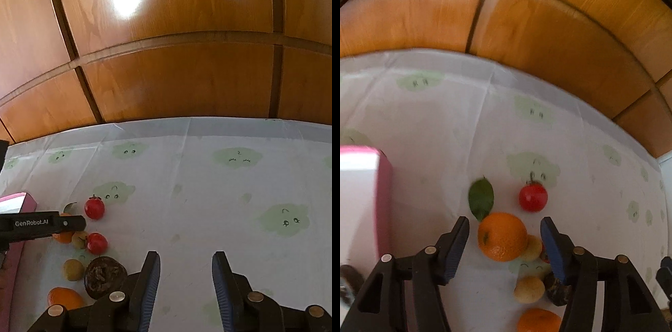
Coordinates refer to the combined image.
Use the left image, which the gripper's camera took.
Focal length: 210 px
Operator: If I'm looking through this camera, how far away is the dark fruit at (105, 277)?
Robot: 183 mm.
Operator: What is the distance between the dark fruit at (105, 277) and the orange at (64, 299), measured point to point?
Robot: 51 mm.
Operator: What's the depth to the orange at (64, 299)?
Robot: 158 mm.
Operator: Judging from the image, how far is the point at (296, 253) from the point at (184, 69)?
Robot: 348 mm.
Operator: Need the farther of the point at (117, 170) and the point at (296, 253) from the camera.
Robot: The point at (117, 170).
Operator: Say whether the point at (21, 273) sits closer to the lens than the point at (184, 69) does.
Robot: Yes.
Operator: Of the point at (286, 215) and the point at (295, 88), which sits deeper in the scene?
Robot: The point at (295, 88).
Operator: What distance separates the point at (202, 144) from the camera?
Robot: 334 mm.
